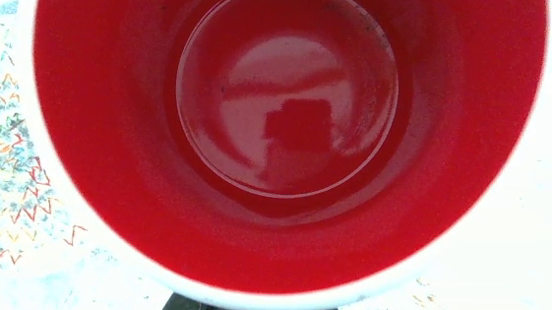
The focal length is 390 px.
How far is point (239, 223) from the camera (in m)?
0.105
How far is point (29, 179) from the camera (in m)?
0.155
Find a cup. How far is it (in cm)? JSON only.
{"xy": [279, 89], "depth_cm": 13.3}
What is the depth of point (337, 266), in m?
0.064
